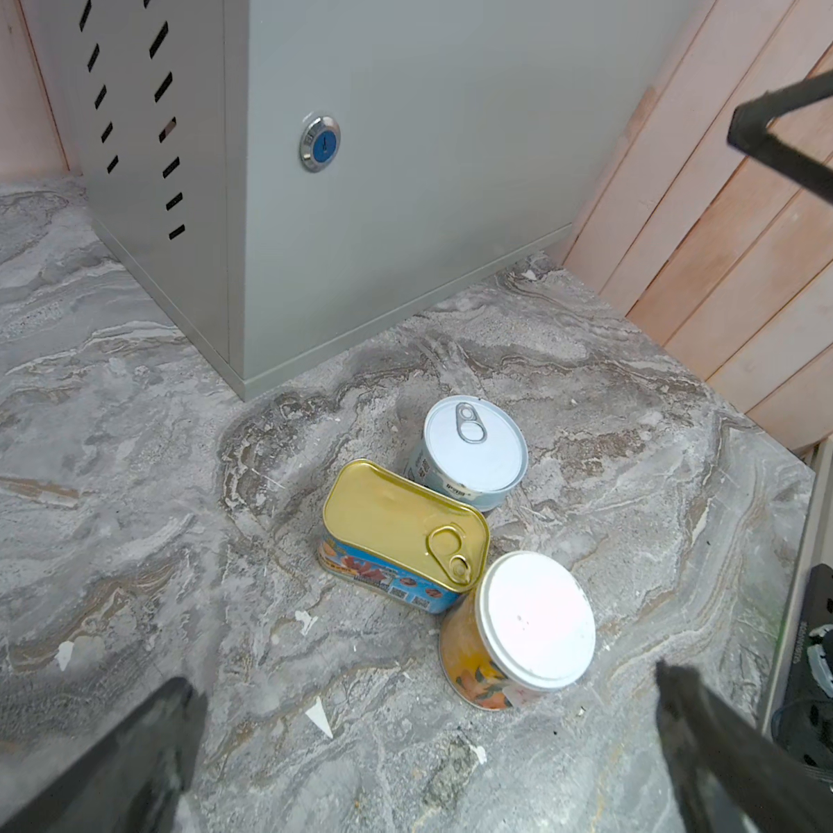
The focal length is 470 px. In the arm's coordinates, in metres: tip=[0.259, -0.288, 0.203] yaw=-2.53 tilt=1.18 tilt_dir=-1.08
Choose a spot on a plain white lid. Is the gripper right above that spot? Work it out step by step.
Plain white lid: at (533, 609)
Spot straight below the gripper: (316, 790)
Gap right in the image ~ 0.095 m
Gap up in the image ~ 0.068 m
Image right, in the arm's axes = (cos(yaw), sin(yaw)) = (cos(-2.53), sin(-2.53)) = (-0.819, -0.574)
Image up, in the arm's axes = (-sin(yaw), cos(yaw)) = (0.574, -0.819)
Move = gap right * image right + gap up * image up = 0.095 * (-0.819, -0.574) + 0.068 * (0.574, -0.819) = (-0.039, -0.110) m
Goal = tip + move = (0.259, -0.288) + (-0.039, -0.110) = (0.220, -0.398) m
Length of the move = sqrt((-0.039)**2 + (-0.110)**2) = 0.117 m
Lined up (within 0.02 m)? 0.117 >= 0.02, so no
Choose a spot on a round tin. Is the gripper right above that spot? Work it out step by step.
Round tin: at (468, 458)
Spot straight below the gripper: (316, 790)
Gap right in the image ~ 0.070 m
Gap up in the image ~ 0.162 m
Image right, in the arm's axes = (cos(yaw), sin(yaw)) = (cos(-2.53), sin(-2.53)) = (-0.819, -0.574)
Image up, in the arm's axes = (-sin(yaw), cos(yaw)) = (0.574, -0.819)
Move = gap right * image right + gap up * image up = 0.070 * (-0.819, -0.574) + 0.162 * (0.574, -0.819) = (0.036, -0.173) m
Goal = tip + move = (0.259, -0.288) + (0.036, -0.173) = (0.295, -0.461) m
Length of the move = sqrt(0.036**2 + (-0.173)**2) = 0.177 m
Lined up (within 0.02 m)? 0.177 >= 0.02, so no
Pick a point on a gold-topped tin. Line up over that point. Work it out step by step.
Gold-topped tin: at (404, 542)
Spot straight below the gripper: (316, 790)
Gap right in the image ~ 0.031 m
Gap up in the image ~ 0.107 m
Image right, in the arm's axes = (cos(yaw), sin(yaw)) = (cos(-2.53), sin(-2.53)) = (-0.819, -0.574)
Image up, in the arm's axes = (-sin(yaw), cos(yaw)) = (0.574, -0.819)
Move = gap right * image right + gap up * image up = 0.031 * (-0.819, -0.574) + 0.107 * (0.574, -0.819) = (0.036, -0.105) m
Goal = tip + move = (0.259, -0.288) + (0.036, -0.105) = (0.295, -0.393) m
Length of the move = sqrt(0.036**2 + (-0.105)**2) = 0.111 m
Already lined up (within 0.02 m)? 0.111 >= 0.02, so no
